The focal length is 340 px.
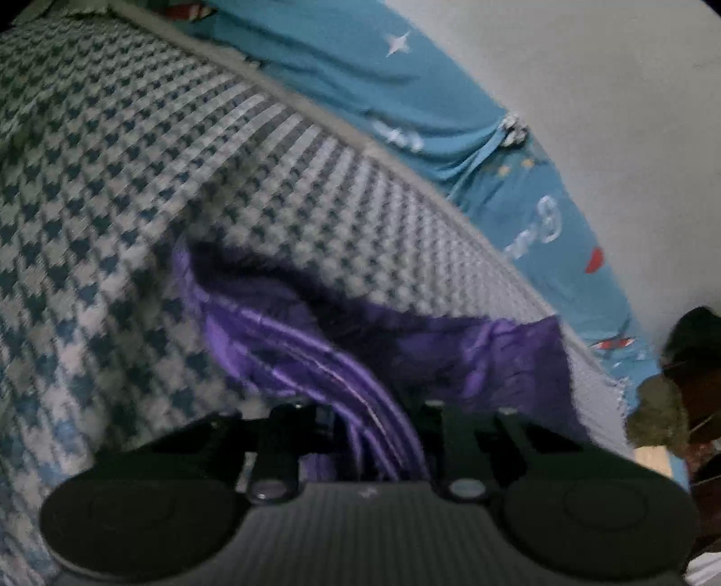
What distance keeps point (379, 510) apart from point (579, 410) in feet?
1.947

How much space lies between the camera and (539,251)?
524mm

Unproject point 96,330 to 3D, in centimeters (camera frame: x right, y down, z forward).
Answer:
(-12.7, 1.0, 11.9)

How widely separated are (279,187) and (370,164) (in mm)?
162

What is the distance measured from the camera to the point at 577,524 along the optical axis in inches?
1.77

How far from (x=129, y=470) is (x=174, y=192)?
0.187m

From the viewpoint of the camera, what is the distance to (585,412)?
514mm

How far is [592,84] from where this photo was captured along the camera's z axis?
377 millimetres

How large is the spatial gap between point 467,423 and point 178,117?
29.7 centimetres

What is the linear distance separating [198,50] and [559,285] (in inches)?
27.01

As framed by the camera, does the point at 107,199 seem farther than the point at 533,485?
Yes

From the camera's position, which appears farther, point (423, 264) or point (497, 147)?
point (497, 147)

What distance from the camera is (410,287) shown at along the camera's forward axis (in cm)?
31.2

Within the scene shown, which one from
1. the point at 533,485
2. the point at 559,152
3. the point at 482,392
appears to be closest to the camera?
the point at 533,485

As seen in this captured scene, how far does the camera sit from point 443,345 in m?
0.273

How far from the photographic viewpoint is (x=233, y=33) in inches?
11.15

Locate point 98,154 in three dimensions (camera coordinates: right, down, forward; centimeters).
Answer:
(-18.2, -10.4, 15.4)

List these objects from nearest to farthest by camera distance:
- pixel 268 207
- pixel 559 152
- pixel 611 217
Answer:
pixel 268 207 < pixel 559 152 < pixel 611 217

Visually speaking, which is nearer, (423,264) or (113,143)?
(113,143)

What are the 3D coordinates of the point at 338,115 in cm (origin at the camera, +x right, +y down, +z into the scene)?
(-3.8, -24.2, 37.0)

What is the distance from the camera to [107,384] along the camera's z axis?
0.377 feet

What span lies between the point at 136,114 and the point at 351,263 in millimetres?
225

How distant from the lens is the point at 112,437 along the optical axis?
0.107 metres
